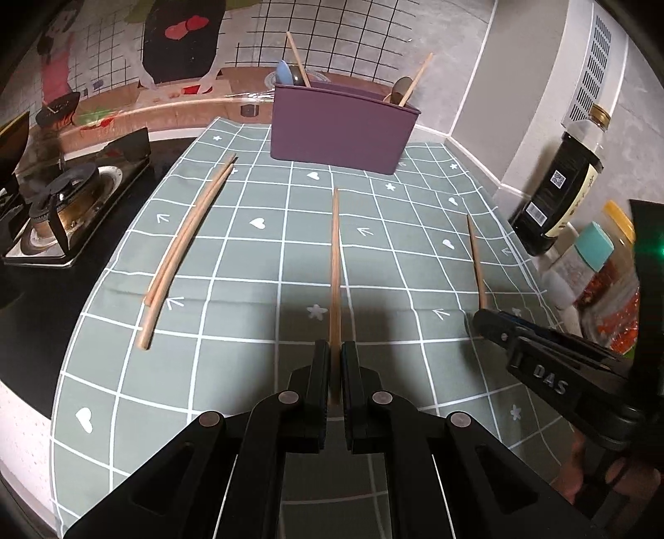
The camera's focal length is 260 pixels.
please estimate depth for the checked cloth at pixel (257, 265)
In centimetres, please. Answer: 18.8 cm
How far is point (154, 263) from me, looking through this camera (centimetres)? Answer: 16.7 cm
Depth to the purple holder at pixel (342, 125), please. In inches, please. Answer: 10.9 in
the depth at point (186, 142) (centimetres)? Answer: 30.5 cm
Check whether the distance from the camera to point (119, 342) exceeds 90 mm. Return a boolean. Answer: True
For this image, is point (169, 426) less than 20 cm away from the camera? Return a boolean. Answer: True
